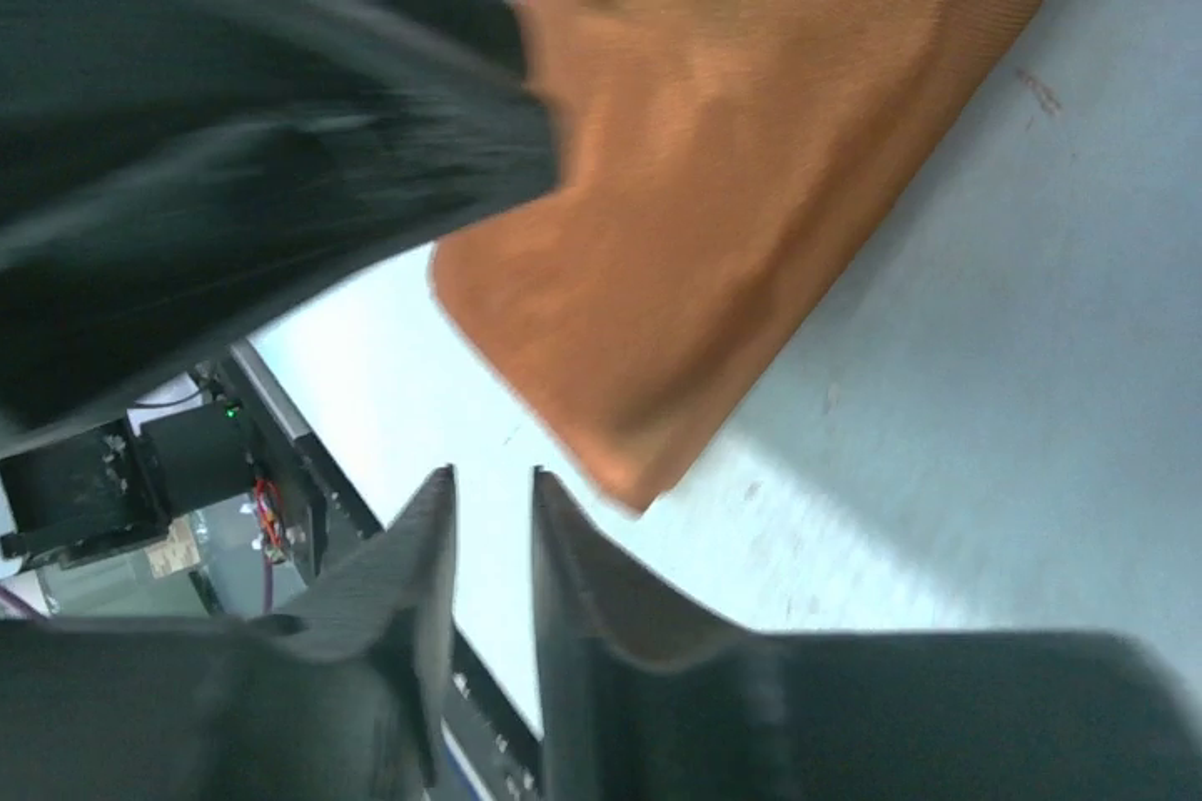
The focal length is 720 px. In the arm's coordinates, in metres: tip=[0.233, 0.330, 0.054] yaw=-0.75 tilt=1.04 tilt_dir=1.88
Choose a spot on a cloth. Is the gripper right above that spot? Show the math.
Cloth: at (757, 112)
Spot straight below the gripper: (585, 448)
Error right in the image ≈ 0.032 m
Error up in the image ≈ 0.072 m
Image right, in the arm's axes = (cos(yaw), sin(yaw)) = (cos(-0.75), sin(-0.75)) = (0.732, -0.682)
Image up, in the arm's axes = (-sin(yaw), cos(yaw)) = (0.682, 0.732)
Move = error right × image right + error up × image up = 0.032 × (0.732, -0.682) + 0.072 × (0.682, 0.732) = (0.073, 0.031) m
Target = tip + move = (0.233, 0.330) + (0.073, 0.031) = (0.306, 0.361) m
Distance to move = √(0.073² + 0.031²) = 0.079 m
Lined up (within 0.02 m)? 0.079 ≥ 0.02, so no
